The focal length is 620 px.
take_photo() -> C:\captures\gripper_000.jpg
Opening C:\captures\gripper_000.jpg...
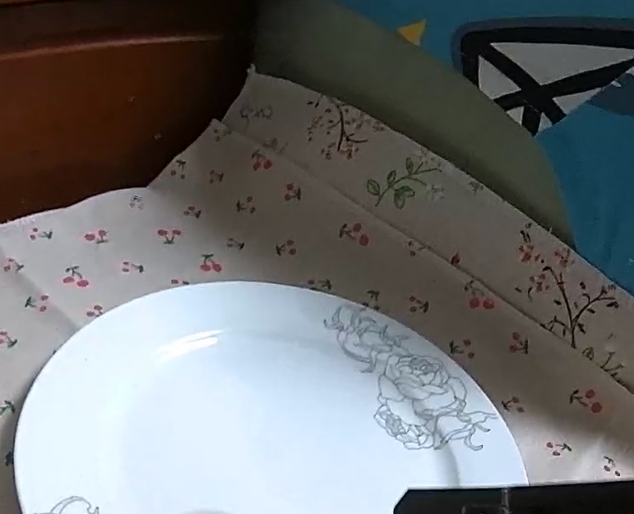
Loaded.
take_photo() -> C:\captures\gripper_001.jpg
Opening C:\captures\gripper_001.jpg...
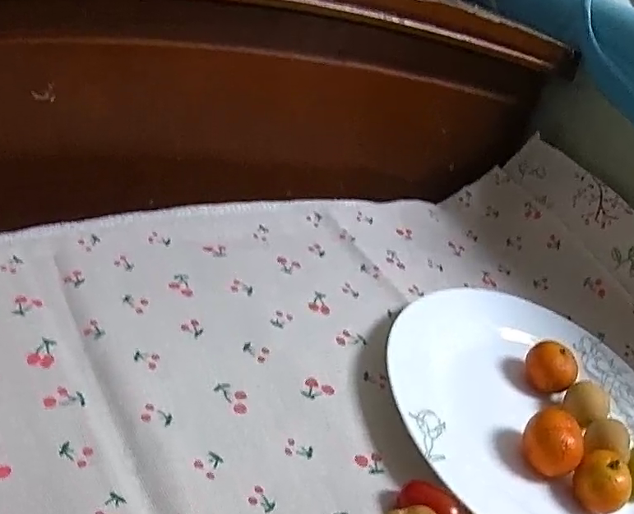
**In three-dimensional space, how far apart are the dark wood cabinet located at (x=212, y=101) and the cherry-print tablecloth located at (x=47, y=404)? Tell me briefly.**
~23.2 cm

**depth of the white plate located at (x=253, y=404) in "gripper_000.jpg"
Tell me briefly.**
Looks like 25.1 cm.

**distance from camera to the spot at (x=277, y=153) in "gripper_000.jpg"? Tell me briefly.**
I'd estimate 38.2 cm.

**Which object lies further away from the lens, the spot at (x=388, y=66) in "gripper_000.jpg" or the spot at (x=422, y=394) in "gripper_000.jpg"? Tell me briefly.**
The farther one is the spot at (x=388, y=66) in "gripper_000.jpg".

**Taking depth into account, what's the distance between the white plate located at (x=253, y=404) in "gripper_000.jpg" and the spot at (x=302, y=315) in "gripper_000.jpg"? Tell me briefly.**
Straight line: 6.3 cm.

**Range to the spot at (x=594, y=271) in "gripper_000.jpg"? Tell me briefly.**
Roughly 27.4 cm.

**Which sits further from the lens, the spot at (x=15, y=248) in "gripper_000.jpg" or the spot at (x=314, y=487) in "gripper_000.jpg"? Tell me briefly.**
The more distant is the spot at (x=15, y=248) in "gripper_000.jpg".

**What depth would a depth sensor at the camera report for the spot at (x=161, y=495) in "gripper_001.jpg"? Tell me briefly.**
Its depth is about 21.0 cm.

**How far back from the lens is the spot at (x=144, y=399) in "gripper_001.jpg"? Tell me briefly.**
About 24.7 cm.

